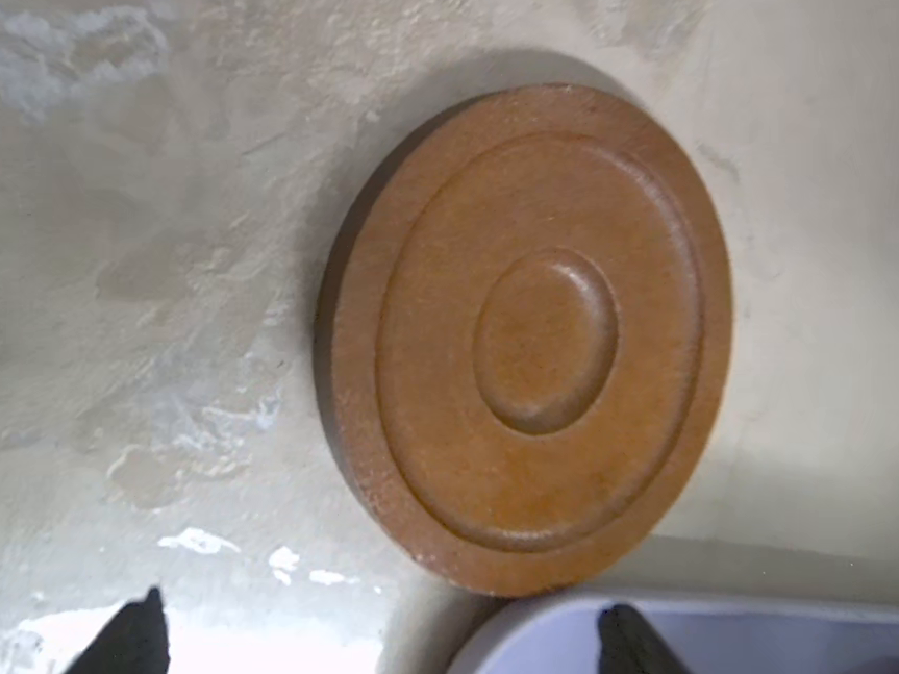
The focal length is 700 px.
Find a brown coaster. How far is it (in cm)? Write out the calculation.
Position in the image: (526, 286)
Endpoints: (524, 88), (524, 593)
Apparent size = 593 - 88 = 505 px
Actual size ~ 10.8 cm
Depth = focal length * actual size / apparent size = 700 * 10.8 / 505 = 15.0 cm
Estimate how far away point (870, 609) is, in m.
0.213
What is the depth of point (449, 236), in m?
0.150
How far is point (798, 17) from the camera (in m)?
0.196
